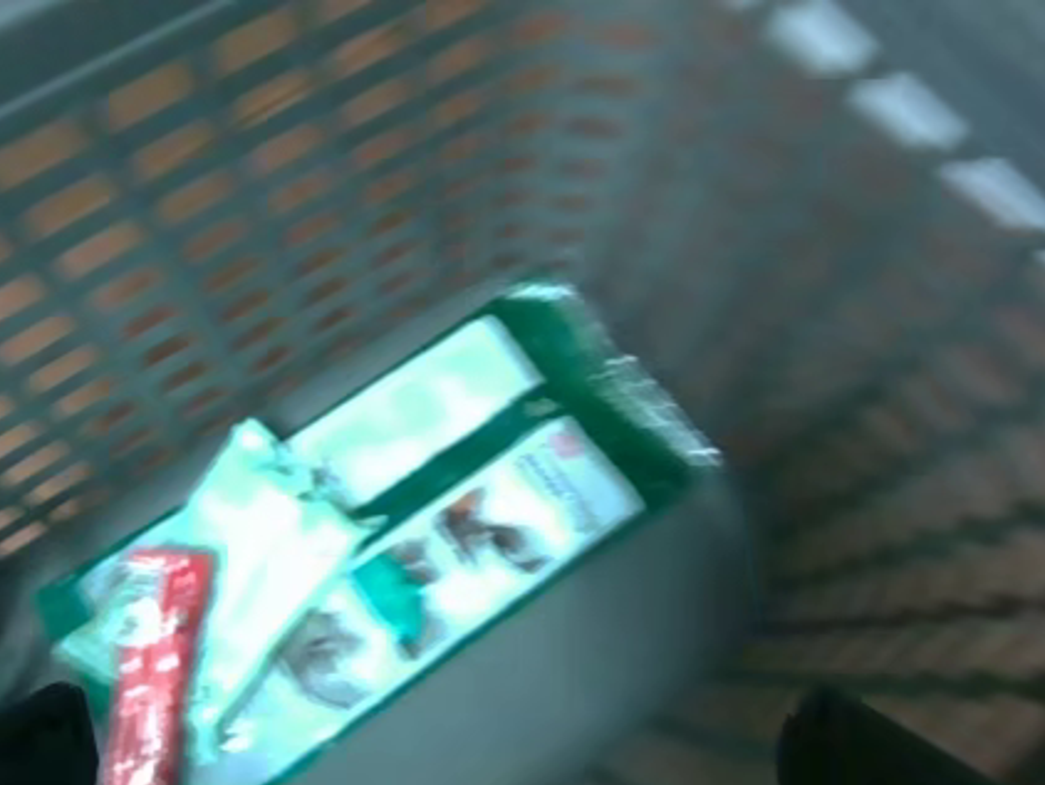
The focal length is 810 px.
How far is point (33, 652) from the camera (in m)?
0.380
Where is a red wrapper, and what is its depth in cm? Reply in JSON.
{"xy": [164, 617], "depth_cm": 34.4}
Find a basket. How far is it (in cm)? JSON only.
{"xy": [105, 224], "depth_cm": 27.3}
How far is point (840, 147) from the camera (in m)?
0.261
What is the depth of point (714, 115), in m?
0.299
